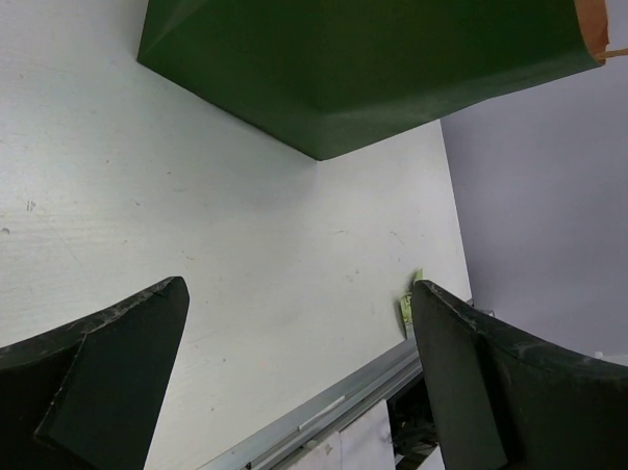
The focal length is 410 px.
**nearer the camera? the spot at column 23, row 80 or the spot at column 456, row 24**
spot at column 456, row 24

**Tell which is farther away: the spot at column 390, row 116 or the spot at column 370, row 357.**
spot at column 370, row 357

**Please identify which of the spot at column 522, row 96 and the spot at column 297, row 441 is nearest the camera.**
spot at column 297, row 441

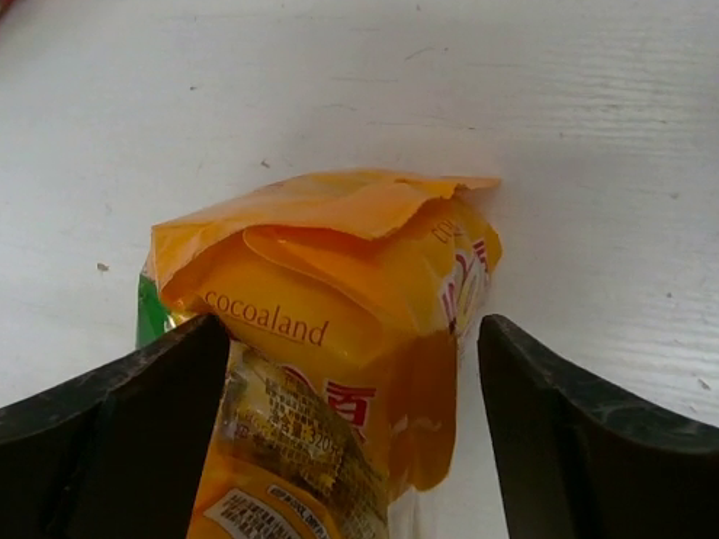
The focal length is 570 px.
**nearer the camera? the spot at column 602, row 487 or the spot at column 516, row 298**
spot at column 602, row 487

**Tell which is farther away: the spot at column 3, row 189 or the spot at column 211, row 321.**
spot at column 3, row 189

